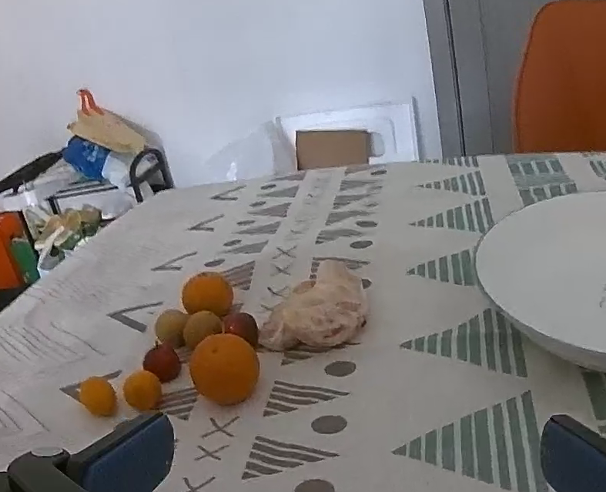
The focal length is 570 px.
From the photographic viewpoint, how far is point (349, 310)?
0.363 meters

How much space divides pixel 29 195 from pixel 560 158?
197.4 cm

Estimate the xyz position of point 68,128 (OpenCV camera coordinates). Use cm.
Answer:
(-89.9, -45.3, 204.7)

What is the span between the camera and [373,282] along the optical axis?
41.6cm

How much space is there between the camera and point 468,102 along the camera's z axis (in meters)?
1.723

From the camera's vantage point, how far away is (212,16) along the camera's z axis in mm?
1821

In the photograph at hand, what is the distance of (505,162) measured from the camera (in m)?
0.587

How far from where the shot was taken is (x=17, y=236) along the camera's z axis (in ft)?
7.491

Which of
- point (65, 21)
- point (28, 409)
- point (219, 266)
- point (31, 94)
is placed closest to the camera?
point (28, 409)

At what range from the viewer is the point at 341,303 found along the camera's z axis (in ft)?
1.202

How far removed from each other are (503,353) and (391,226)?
19.6 centimetres

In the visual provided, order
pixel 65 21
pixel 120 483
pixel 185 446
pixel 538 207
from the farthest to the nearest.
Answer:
pixel 65 21 > pixel 538 207 > pixel 185 446 > pixel 120 483

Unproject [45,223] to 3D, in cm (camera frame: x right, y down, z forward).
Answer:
(-102.5, -9.9, 213.1)

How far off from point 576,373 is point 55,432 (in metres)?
0.316

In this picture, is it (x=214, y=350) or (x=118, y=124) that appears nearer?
(x=214, y=350)

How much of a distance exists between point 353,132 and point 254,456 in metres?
1.634

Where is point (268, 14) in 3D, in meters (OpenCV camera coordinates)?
(-0.123, -0.756, 1.773)

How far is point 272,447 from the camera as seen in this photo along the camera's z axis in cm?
28.8

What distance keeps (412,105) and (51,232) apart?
54.94 inches

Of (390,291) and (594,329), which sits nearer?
(594,329)

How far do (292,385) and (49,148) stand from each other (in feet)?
7.298

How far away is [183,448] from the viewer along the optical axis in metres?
0.302

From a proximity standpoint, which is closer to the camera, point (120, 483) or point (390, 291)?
point (120, 483)
